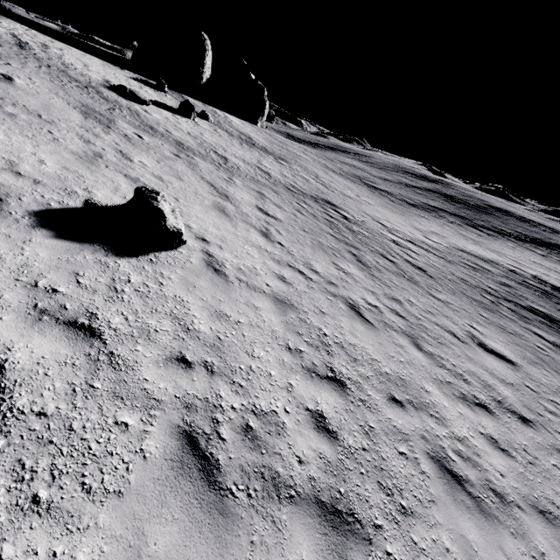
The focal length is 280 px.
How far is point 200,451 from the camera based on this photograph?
3.25m

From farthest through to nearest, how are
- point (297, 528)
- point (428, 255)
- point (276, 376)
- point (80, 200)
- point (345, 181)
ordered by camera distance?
point (345, 181) > point (428, 255) > point (80, 200) > point (276, 376) > point (297, 528)

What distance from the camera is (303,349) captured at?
561 cm

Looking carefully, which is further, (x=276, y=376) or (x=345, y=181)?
(x=345, y=181)

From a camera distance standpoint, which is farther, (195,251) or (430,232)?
(430,232)

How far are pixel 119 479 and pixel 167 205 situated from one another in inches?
228

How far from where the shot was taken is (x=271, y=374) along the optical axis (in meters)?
4.70

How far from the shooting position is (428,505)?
3961 millimetres

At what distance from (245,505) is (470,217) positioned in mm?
47352

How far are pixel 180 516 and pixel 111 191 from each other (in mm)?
7434

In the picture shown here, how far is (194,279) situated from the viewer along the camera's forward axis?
588cm

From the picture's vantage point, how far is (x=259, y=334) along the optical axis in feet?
17.7

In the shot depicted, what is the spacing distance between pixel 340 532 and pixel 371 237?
49.4 feet

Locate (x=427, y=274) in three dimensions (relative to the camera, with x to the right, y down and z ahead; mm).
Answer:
(7610, -294, 14453)

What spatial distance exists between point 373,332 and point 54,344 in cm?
657

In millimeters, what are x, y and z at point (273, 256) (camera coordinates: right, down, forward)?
(-203, -718, 8672)

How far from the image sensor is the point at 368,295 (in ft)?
30.7

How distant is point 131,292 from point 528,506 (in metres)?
7.62

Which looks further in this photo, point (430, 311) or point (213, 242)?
point (430, 311)

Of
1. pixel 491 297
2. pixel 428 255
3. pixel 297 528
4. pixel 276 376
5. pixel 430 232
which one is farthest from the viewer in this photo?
pixel 430 232

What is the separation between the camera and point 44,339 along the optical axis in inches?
137

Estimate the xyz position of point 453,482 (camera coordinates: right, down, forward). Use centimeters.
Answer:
(278, 324, 448)

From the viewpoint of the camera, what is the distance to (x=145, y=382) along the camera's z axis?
3607mm
